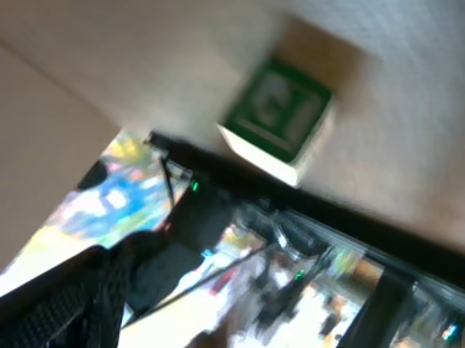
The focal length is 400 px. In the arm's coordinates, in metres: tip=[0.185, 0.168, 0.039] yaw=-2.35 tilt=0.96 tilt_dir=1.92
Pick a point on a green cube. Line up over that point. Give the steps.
Green cube: pixel (275, 126)
Where the gripper would land: (395, 94)
Gap right in the image ≈ -0.028 m
Gap up in the image ≈ -0.022 m
Image right, in the arm's axes = (cos(yaw), sin(yaw)) = (cos(-2.35), sin(-2.35)) = (-0.703, -0.711)
Image up, in the arm's axes = (-sin(yaw), cos(yaw)) = (0.711, -0.703)
Move = gap right * image right + gap up * image up = -0.028 * (-0.703, -0.711) + (-0.022) * (0.711, -0.703) = (0.004, 0.035) m
Goal = tip + move = (0.185, 0.168) + (0.004, 0.035) = (0.189, 0.203) m
Distance to move = sqrt(0.004^2 + 0.035^2) = 0.035 m
Lined up before moving (within 0.02 m)? 0.035 >= 0.02, so no
